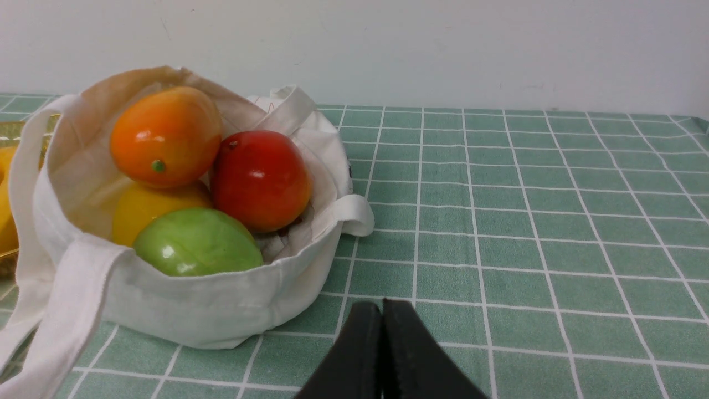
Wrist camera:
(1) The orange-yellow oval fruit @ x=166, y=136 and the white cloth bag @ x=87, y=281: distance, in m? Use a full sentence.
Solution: The orange-yellow oval fruit @ x=166, y=136 and the white cloth bag @ x=87, y=281 sit about 0.110 m from each other.
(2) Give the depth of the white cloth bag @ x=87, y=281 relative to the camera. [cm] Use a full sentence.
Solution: The estimated depth of the white cloth bag @ x=87, y=281 from the camera is 21.4 cm.
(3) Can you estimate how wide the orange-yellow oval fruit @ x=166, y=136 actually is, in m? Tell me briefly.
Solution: The orange-yellow oval fruit @ x=166, y=136 has a width of 0.074 m.
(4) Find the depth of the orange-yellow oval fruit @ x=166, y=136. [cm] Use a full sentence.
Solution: Along the camera's viewing axis, the orange-yellow oval fruit @ x=166, y=136 is 29.5 cm out.
